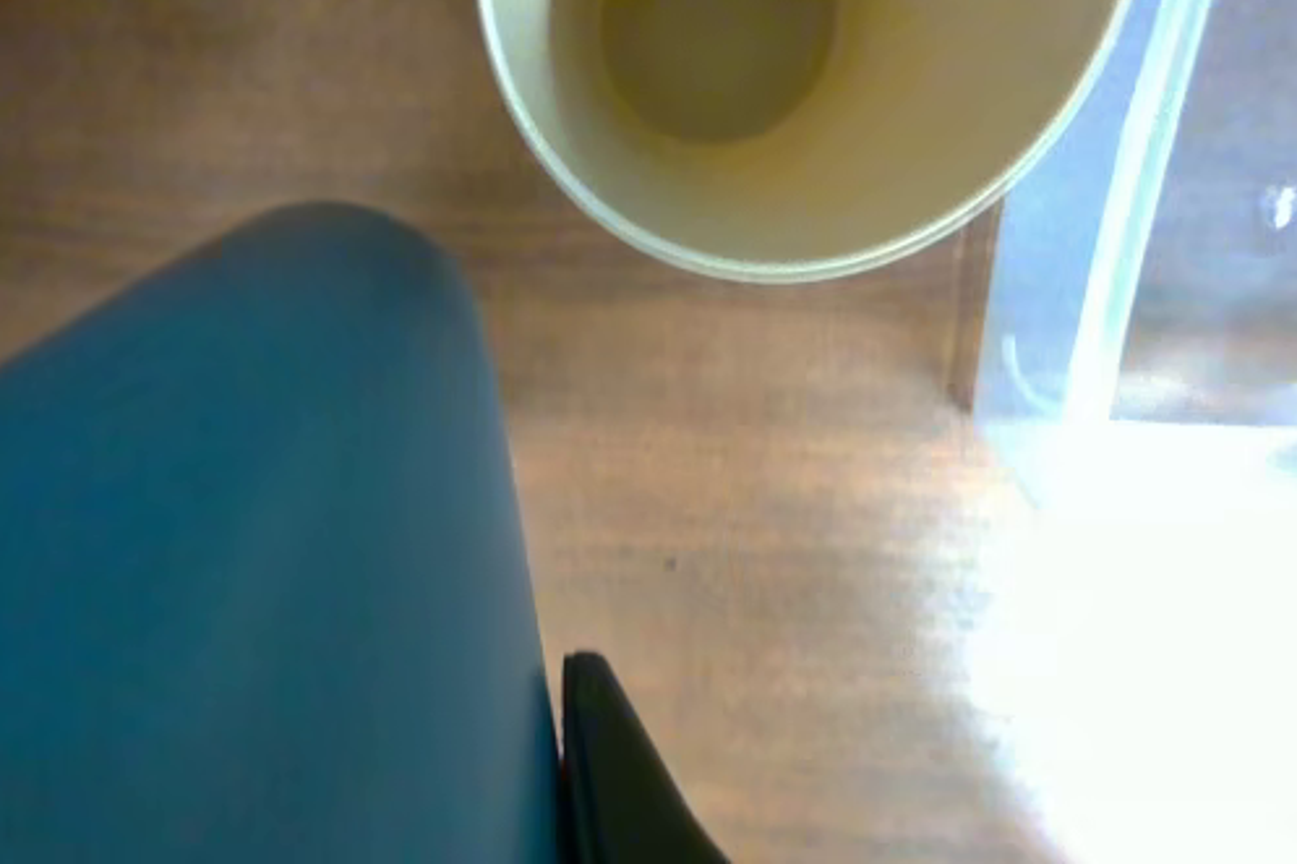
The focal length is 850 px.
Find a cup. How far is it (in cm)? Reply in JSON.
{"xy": [792, 84], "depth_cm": 27.4}
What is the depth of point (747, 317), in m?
0.303
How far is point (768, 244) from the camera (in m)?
0.144
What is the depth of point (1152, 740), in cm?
34.6
